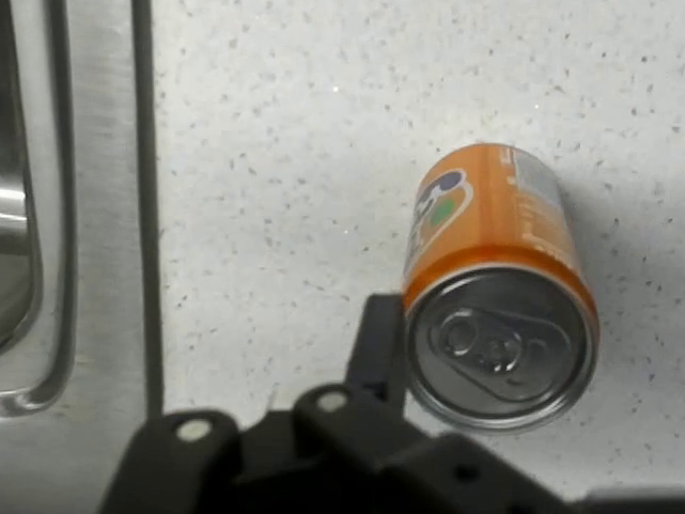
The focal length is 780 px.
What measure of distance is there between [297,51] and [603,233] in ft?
0.443

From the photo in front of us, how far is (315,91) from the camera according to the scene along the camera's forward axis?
0.289 m

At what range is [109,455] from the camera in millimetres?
374

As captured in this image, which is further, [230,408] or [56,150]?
[230,408]

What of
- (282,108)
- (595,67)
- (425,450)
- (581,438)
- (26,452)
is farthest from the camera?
(26,452)

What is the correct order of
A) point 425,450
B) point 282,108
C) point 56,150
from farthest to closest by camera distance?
point 56,150 > point 282,108 > point 425,450

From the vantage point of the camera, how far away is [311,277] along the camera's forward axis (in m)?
0.323

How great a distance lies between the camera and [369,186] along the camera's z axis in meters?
0.302

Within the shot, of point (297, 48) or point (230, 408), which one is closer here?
point (297, 48)

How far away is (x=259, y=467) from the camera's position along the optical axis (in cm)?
11.2

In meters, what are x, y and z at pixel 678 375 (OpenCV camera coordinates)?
(0.143, 0.051, 0.318)

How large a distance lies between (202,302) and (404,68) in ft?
0.425

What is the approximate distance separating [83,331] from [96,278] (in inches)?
1.06

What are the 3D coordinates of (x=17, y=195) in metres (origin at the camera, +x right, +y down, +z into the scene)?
(-0.169, -0.033, 0.444)

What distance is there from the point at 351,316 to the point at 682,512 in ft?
0.802

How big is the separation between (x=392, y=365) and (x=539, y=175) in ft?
0.506

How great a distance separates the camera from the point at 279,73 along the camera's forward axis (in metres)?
0.288

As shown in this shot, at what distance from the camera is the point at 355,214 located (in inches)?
12.12

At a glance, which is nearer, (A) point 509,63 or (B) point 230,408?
(A) point 509,63

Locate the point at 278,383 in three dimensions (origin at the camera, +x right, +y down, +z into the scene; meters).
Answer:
(-0.027, 0.054, 0.348)

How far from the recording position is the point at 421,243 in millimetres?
228

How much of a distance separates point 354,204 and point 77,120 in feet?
0.345

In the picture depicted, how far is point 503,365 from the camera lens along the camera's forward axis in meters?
0.208
